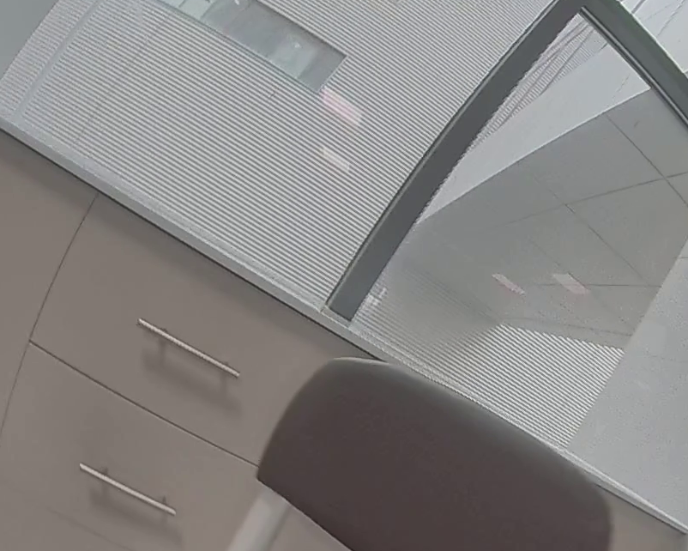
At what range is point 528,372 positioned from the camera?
1078 millimetres

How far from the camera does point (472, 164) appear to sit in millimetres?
1108

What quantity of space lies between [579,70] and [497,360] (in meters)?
0.884

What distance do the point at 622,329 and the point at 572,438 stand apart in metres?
0.360

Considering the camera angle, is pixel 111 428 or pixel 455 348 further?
pixel 455 348

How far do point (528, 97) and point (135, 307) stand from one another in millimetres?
1024

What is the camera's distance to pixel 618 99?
1194 millimetres

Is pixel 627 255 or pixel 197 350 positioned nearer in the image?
pixel 197 350

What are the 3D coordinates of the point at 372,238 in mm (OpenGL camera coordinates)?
(64, 86, -1063)

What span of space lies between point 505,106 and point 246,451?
0.998 m

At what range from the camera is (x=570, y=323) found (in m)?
1.104

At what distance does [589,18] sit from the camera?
1.154 m

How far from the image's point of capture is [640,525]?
65.9 cm

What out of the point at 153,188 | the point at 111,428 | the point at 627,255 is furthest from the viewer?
the point at 627,255

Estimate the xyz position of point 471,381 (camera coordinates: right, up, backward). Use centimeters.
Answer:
(31.4, -26.0, -107.2)

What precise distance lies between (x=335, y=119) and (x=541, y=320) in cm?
71.4

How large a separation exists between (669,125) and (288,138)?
115.8cm

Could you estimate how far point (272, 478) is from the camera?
1.621ft

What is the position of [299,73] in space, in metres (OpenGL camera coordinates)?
(-0.121, 0.471, -1.083)

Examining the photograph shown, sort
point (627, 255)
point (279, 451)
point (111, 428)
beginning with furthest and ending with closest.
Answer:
1. point (627, 255)
2. point (111, 428)
3. point (279, 451)

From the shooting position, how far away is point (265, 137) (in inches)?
42.11

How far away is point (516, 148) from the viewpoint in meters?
1.123

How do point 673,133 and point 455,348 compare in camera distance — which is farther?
point 673,133
